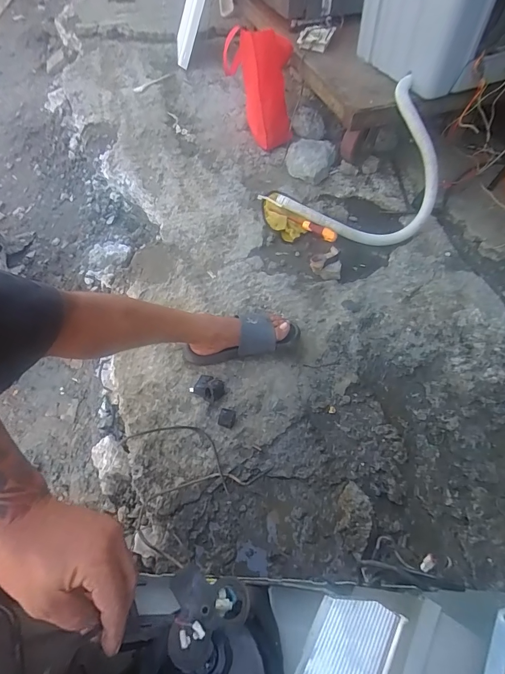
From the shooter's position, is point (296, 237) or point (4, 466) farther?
point (296, 237)

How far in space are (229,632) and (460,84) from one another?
4.311 feet

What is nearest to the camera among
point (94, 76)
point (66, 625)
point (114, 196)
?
point (66, 625)

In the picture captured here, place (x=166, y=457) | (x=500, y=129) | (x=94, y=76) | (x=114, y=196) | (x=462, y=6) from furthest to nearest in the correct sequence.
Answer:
(x=94, y=76) → (x=114, y=196) → (x=500, y=129) → (x=462, y=6) → (x=166, y=457)

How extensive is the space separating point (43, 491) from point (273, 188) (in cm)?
111.4

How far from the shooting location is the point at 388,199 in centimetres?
111.0

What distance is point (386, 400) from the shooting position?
2.595 feet

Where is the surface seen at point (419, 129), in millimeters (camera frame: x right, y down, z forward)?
(438, -544, 928)

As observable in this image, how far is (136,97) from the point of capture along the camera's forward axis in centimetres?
154.0

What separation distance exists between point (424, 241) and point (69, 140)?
158.2 cm

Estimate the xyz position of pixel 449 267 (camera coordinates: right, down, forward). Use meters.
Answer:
(0.538, -0.191, 0.966)

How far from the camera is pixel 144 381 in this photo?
0.80 meters

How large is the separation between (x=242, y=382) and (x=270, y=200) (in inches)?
24.81

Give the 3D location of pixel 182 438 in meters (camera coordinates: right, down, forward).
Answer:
(-0.143, 0.208, 0.725)

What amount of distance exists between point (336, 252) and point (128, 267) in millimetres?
613

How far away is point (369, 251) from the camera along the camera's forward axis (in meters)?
1.05

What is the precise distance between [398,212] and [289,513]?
915mm

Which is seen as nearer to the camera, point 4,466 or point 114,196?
point 4,466

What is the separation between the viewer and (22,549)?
0.28 metres

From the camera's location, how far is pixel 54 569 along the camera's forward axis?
0.28 metres

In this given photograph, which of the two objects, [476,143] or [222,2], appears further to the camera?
[222,2]

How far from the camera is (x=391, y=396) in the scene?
0.79 m

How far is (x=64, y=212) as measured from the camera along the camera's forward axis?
4.640 ft
